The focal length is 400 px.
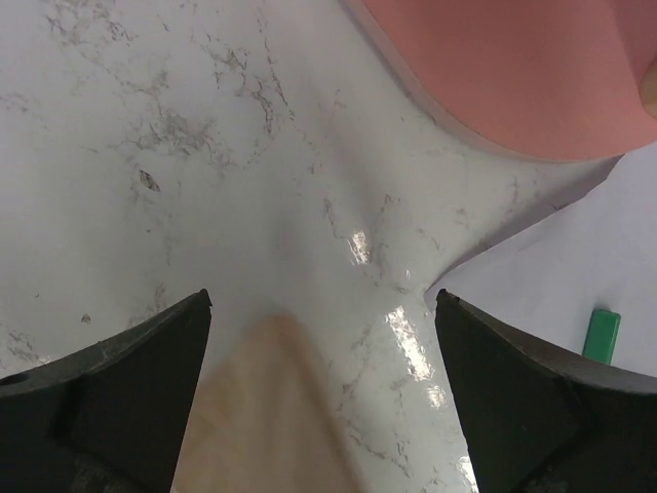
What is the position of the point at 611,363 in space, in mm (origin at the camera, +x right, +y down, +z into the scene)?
(158, 64, 221)

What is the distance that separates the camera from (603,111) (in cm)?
17.8

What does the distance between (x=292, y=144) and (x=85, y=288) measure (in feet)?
0.431

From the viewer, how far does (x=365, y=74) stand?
200mm

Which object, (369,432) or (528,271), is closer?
(528,271)

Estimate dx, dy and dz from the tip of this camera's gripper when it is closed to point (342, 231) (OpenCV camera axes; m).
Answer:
(0.010, -0.029, 0.060)

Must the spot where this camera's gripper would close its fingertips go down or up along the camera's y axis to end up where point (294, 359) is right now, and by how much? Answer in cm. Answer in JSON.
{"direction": "down", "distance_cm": 4.0}

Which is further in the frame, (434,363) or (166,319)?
(434,363)

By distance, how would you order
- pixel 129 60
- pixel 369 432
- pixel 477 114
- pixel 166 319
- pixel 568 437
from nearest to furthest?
pixel 568 437, pixel 166 319, pixel 477 114, pixel 129 60, pixel 369 432

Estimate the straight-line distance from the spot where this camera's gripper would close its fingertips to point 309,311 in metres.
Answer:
0.066

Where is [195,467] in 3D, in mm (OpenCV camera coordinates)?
(-73, 124, 223)

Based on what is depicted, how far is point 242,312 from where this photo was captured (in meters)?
0.213

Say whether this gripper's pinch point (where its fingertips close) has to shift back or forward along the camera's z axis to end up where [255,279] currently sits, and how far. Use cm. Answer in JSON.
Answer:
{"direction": "forward", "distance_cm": 6.2}

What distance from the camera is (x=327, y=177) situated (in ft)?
0.674

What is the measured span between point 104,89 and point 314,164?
0.362ft

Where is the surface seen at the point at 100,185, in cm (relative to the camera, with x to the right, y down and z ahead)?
(-11.5, -3.2, 20.2)

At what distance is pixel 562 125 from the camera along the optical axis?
17.7cm

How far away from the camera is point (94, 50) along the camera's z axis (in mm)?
194

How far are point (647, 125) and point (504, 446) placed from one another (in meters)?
0.168

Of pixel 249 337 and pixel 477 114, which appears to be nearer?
pixel 477 114

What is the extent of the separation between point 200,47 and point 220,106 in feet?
0.096

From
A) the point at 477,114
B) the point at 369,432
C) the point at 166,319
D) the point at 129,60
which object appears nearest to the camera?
the point at 166,319

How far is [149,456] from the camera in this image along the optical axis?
0.099 meters

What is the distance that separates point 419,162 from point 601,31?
95 millimetres

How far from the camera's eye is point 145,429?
9.7 centimetres

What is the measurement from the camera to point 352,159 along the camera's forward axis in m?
0.205

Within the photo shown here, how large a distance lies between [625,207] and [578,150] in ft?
0.183
